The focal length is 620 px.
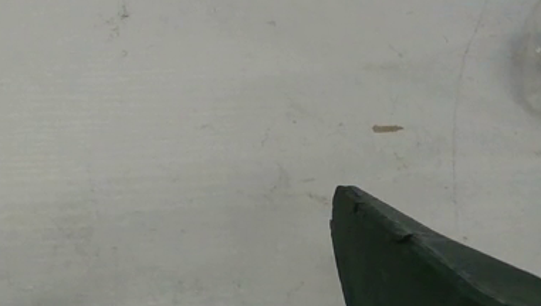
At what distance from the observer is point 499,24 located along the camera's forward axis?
301 mm

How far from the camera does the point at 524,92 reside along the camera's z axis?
28.0 cm

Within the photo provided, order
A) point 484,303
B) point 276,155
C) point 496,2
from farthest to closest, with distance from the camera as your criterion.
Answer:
point 496,2 → point 276,155 → point 484,303

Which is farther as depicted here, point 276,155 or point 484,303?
point 276,155

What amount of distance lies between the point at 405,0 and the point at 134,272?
18.0cm

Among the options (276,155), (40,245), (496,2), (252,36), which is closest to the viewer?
(40,245)

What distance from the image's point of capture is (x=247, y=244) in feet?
0.750

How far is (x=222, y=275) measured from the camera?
8.69 inches

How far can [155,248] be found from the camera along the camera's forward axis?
0.221 meters

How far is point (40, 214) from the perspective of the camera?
0.219 metres

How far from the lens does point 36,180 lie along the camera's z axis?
225 millimetres

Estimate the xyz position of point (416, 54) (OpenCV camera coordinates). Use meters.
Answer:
(0.063, -0.044, 0.285)

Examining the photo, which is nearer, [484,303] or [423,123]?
[484,303]

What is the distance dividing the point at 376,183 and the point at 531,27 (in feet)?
0.327

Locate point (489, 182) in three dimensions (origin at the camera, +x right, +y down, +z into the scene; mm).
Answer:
(84, 11, 259)

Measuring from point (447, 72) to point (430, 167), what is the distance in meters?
0.050

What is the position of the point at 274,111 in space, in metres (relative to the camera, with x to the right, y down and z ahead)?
(0.001, -0.017, 0.259)

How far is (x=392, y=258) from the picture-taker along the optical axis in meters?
0.115

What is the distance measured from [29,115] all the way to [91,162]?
0.034m

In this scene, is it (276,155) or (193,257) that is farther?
(276,155)

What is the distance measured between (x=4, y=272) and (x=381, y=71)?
0.576 feet

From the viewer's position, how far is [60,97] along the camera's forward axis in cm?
24.4

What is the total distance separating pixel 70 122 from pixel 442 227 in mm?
149
